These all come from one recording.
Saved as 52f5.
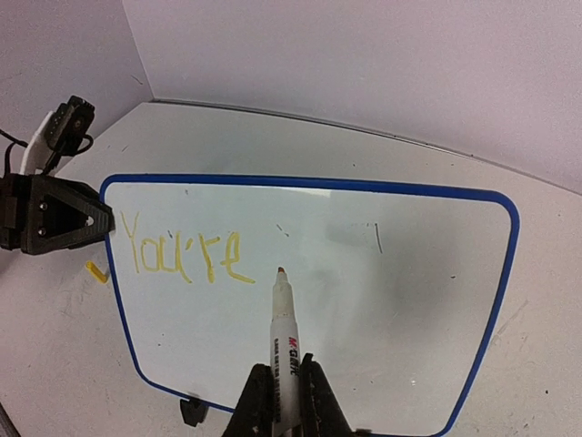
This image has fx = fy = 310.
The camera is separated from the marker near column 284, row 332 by 102 mm.
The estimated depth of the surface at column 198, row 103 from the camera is 770 mm.
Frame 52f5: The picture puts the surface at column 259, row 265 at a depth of 201 mm.
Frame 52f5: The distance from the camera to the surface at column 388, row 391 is 206 mm.
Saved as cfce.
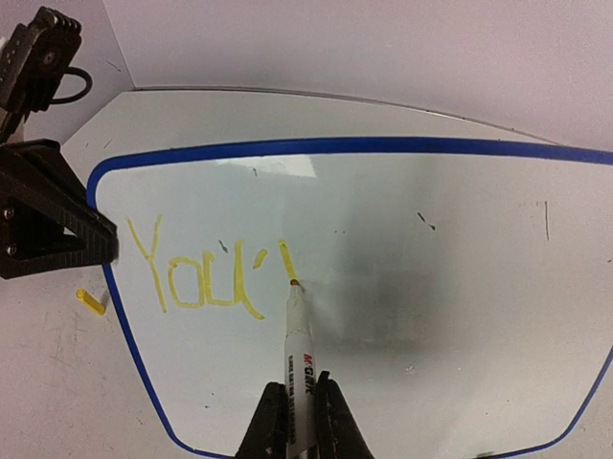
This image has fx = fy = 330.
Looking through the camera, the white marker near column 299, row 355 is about 102 mm away.
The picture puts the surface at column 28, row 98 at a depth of 123 mm.
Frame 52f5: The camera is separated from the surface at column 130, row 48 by 719 mm.
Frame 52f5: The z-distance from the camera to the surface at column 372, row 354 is 199 mm.
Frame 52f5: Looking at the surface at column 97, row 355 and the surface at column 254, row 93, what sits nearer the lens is the surface at column 97, row 355.
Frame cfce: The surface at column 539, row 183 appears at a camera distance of 110 mm.
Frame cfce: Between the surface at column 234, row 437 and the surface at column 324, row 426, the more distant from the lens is the surface at column 234, row 437.
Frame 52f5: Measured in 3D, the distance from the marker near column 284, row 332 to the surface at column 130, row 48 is 916 mm.
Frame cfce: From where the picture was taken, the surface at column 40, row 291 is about 335 mm away.
